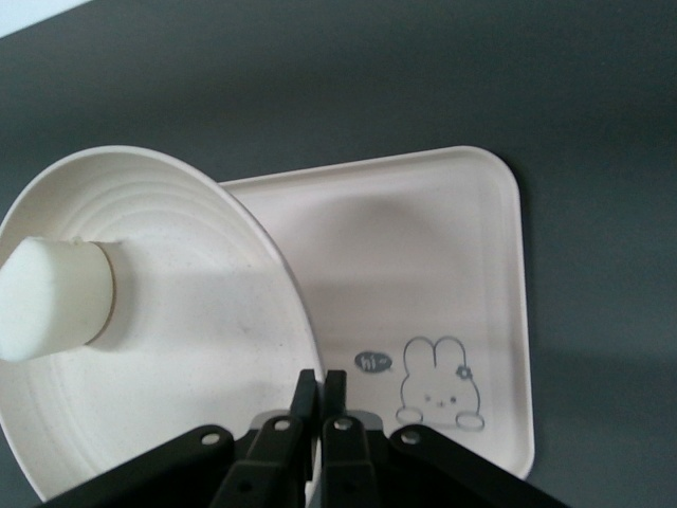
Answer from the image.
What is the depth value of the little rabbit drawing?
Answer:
Roughly 27.1 centimetres.
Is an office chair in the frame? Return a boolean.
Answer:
False
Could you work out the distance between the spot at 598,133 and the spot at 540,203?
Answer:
Roughly 4.8 centimetres.
